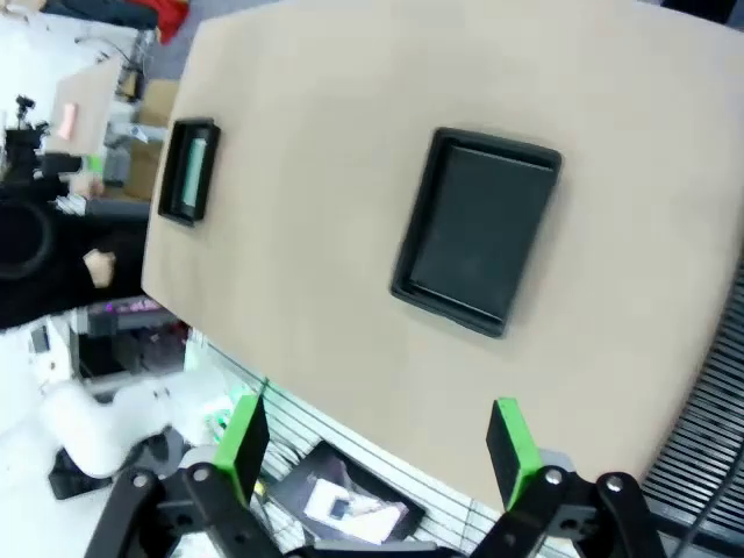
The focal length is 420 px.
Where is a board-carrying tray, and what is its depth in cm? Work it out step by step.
Pixel: (486, 185)
Opposite edges: (448, 318), (501, 138)
Size in the image = √((501 - 448)² + (318 - 138)²) = 188 px
True size ≈ 19.0 cm
Depth = focal length × true size / size in the image = 420 × 19.0 / 188 = 42.4 cm
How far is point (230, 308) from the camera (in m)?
0.648
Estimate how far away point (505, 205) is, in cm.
41.0
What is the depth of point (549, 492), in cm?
8.5
